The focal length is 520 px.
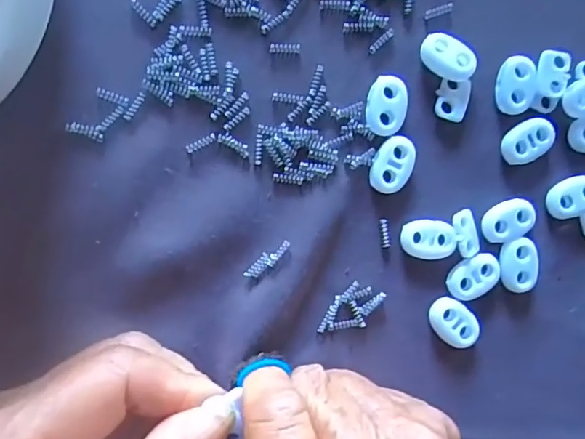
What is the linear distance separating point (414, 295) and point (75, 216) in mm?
134

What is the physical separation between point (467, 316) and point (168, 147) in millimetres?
134

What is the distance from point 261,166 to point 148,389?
0.291 ft

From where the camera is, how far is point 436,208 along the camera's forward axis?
0.21 m

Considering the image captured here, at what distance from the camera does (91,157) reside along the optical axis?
0.19m

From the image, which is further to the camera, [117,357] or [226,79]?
[226,79]

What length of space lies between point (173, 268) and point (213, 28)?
9.0cm

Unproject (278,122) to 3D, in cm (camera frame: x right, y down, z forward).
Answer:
(-0.5, -3.7, 19.9)

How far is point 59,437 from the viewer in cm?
14.2

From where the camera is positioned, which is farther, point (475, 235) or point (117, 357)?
point (475, 235)

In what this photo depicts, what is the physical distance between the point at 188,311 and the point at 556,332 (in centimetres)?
15.4

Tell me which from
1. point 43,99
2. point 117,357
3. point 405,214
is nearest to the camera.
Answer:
point 117,357

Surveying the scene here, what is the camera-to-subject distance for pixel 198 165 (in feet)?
0.65

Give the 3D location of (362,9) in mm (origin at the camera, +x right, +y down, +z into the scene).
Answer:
(27, -80, 199)

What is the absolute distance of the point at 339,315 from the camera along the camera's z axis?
0.21 meters

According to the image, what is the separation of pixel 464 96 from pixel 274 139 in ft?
0.26

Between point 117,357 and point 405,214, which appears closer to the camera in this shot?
point 117,357

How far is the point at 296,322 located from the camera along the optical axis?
8.03 inches

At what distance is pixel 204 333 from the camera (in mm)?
198

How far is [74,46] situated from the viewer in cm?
18.4

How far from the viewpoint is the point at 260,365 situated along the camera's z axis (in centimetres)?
17.6

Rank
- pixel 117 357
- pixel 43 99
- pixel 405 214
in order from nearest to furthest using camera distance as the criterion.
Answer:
pixel 117 357, pixel 43 99, pixel 405 214

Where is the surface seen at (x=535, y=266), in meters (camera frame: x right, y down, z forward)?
(0.099, 0.019, 0.211)
